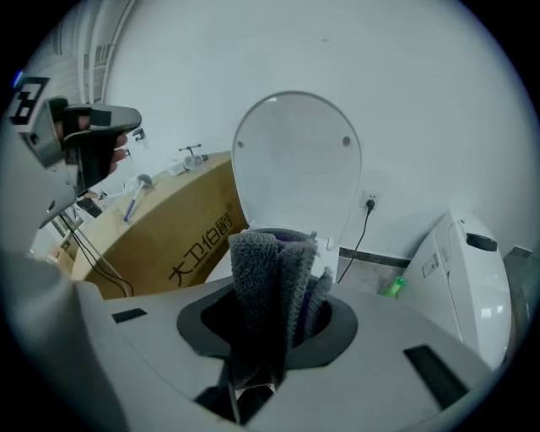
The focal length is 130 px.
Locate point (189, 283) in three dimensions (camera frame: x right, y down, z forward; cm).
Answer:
(-30.3, 26.1, 39.6)

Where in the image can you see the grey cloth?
(268, 278)

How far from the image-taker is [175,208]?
0.335m

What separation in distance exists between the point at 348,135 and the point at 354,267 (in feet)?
2.607

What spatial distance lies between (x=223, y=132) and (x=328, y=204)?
2.028 feet

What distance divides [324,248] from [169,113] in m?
1.222

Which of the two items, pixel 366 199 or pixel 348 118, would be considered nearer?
pixel 348 118

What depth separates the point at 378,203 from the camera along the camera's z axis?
0.470m

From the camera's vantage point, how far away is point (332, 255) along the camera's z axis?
0.359 metres

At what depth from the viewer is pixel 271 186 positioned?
14.87 inches

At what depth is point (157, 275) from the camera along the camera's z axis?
0.289 m

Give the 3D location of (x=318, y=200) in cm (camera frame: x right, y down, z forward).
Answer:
(13.1, -3.6, 33.1)

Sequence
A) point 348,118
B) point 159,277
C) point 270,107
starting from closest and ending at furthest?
point 348,118 → point 270,107 → point 159,277

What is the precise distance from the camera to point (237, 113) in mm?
485

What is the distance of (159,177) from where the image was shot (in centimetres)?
57.0

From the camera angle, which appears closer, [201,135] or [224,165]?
[224,165]

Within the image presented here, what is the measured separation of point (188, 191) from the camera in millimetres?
364

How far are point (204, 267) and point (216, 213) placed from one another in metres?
0.226
